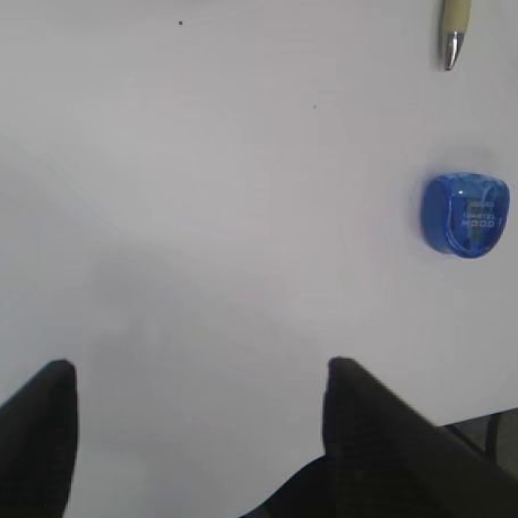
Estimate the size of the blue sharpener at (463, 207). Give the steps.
Physical size ~ 4.0 cm
Opposite edges: (455, 255), (470, 172)
Size in the image = sqrt((470 - 455)**2 + (255 - 172)**2) = 84 px
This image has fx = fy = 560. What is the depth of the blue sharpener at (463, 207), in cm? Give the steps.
Depth = focal length * physical size / size in the image = 560 * 4.0 / 84 = 26.7 cm
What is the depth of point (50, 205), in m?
0.238
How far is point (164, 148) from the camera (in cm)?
24.4
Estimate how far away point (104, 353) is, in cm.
25.5
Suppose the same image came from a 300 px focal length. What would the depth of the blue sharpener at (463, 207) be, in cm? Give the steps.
Depth = focal length * physical size / size in the image = 300 * 4.0 / 84 = 14.3 cm
